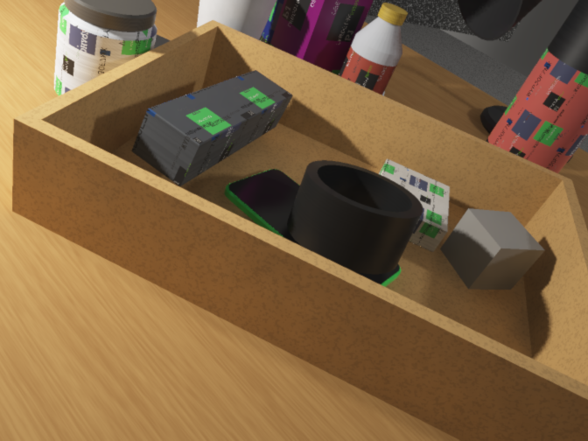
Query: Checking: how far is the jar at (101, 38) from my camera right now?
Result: 43 centimeters
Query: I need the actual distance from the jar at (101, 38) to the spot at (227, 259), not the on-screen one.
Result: 24 centimeters
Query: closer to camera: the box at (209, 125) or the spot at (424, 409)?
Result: the spot at (424, 409)
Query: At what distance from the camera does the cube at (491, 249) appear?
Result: 44 centimeters
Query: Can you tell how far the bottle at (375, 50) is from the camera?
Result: 60 centimeters
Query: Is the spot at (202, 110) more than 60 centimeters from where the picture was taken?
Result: no
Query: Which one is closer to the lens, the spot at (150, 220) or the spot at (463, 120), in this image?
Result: the spot at (150, 220)
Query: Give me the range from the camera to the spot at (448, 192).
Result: 53 centimeters
